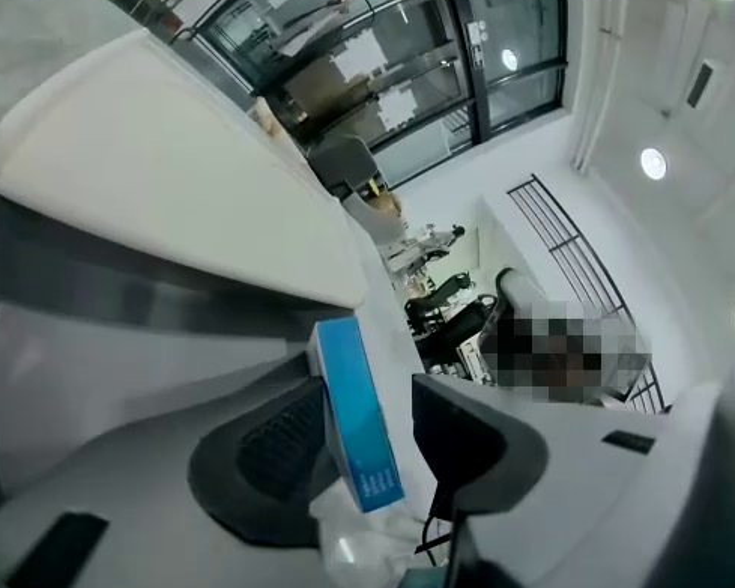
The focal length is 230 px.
Quick check: how far is the spot at pixel column 356, row 107 from the spot at pixel column 387, row 220 in m? Just the number. -> 2.12
how far apart the spot at pixel column 365, row 185 and the spot at pixel column 418, row 307
[m] Just the number. -> 1.99
In this picture, how far from the camera is the spot at pixel column 499, row 209 in m? Just the number. -> 3.89
What's the depth to the spot at pixel column 418, row 307 in m? Just the number. -> 2.39
Give an estimate of the distance between the spot at pixel column 499, row 209 and the spot at pixel column 537, row 143. [m] Just the number. -> 1.44
